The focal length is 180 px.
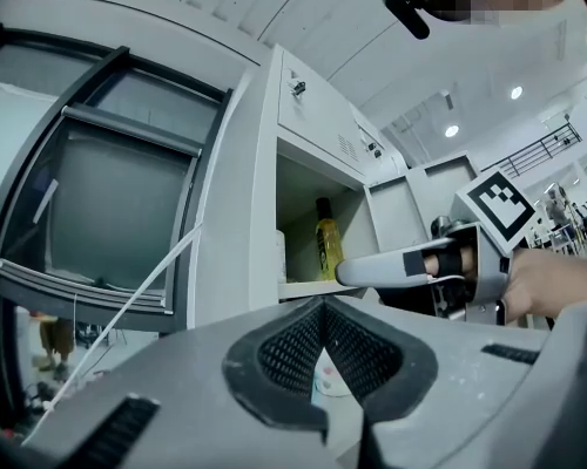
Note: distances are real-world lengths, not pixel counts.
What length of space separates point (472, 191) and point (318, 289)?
0.245 metres

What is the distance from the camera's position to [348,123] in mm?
469

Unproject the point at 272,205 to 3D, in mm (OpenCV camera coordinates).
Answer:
(-25, -34, 209)

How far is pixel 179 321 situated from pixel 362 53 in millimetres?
2250

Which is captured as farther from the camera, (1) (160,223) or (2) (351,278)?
(1) (160,223)

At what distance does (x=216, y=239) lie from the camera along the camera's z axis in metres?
0.318

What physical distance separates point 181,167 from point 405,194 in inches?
42.26

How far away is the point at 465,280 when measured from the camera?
0.323 ft

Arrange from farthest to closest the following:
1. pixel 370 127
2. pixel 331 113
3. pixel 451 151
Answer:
pixel 451 151 > pixel 370 127 > pixel 331 113

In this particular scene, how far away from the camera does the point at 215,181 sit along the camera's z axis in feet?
1.589

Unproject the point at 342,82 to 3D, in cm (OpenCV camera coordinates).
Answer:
(44.3, -149.9, 132.8)

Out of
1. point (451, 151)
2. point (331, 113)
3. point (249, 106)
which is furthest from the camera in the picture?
point (451, 151)

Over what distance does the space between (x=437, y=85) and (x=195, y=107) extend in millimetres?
2185

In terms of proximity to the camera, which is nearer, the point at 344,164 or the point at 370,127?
the point at 344,164

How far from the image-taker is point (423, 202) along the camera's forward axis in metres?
0.305

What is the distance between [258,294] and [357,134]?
0.550m

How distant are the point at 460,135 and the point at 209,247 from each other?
23.034 feet

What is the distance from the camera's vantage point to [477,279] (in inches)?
3.28

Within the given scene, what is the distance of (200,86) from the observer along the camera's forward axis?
1.049 metres

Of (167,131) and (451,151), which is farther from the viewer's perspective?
(451,151)

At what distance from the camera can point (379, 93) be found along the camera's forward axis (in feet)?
4.516

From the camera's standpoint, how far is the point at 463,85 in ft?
7.091

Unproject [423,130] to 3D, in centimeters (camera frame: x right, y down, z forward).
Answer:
(368.5, -294.1, 372.3)
